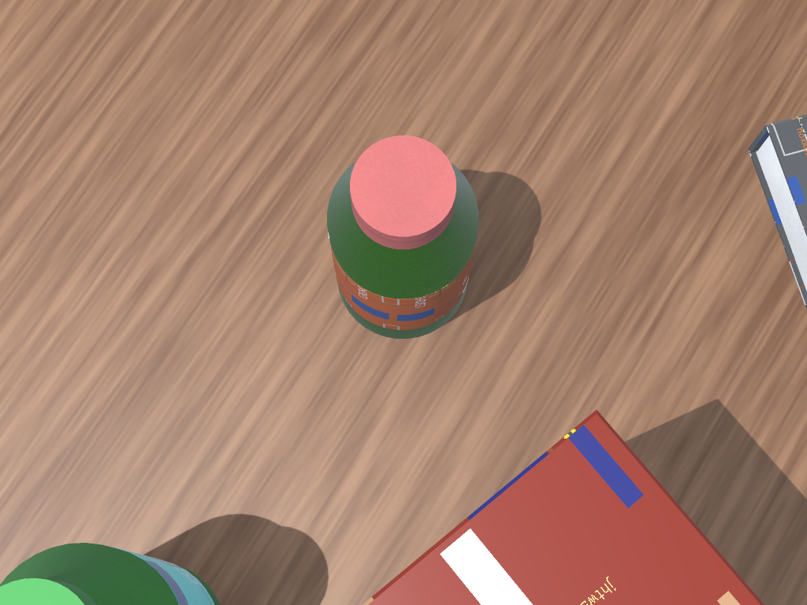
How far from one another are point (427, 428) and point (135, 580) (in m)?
0.144

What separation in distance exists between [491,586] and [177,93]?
0.885 feet

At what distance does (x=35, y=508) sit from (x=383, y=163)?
17.8 cm

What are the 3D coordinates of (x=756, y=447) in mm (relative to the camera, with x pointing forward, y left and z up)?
(453, -121, -50)

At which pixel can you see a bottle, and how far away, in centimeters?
(403, 237), 36.8 centimeters

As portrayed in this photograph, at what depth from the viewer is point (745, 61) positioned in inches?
19.14

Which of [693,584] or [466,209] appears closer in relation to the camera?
[693,584]

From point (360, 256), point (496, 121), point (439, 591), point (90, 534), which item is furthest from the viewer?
point (496, 121)

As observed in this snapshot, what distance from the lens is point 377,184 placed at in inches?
14.60

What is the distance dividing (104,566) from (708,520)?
0.213 metres

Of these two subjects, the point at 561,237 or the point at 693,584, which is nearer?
the point at 693,584

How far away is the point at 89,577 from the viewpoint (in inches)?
12.73

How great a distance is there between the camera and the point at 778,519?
44.7 cm

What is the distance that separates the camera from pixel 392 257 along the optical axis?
0.384 m

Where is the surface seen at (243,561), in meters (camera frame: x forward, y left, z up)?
(0.443, 0.054, -0.087)

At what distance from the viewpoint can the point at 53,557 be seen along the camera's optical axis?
335 mm

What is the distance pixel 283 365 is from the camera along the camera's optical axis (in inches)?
18.07

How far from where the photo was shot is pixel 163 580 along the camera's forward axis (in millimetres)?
352
